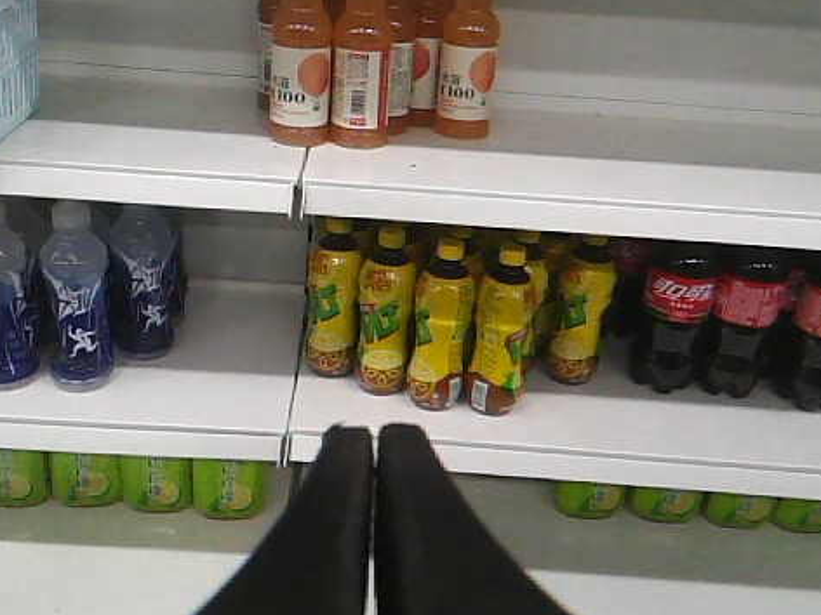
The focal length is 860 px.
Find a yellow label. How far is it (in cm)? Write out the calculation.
Pixel: (503, 318)
Endpoints: (477, 329), (527, 336)
Apparent size = sqrt((527 - 477)^2 + (336 - 329)^2) = 50 px
Actual size: about 5.6 cm
Distance from the camera = focal length * actual size / apparent size = 860 * 5.6 / 50 = 96.3 cm
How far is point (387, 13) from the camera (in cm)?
89.7
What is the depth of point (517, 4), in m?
1.092
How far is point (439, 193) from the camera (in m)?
0.831
